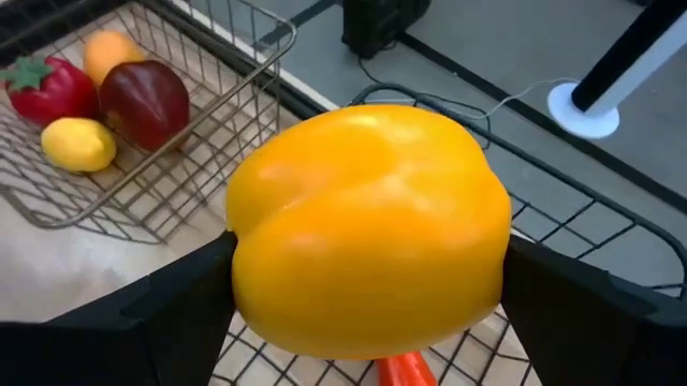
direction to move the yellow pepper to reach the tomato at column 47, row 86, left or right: left
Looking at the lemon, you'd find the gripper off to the right in this shot.
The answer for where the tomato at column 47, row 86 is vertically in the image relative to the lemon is up.
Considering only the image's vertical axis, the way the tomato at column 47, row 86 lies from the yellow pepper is up.
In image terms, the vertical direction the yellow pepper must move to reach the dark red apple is up.
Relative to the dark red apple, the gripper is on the right.
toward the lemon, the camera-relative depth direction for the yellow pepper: farther
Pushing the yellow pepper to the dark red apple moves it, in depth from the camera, farther
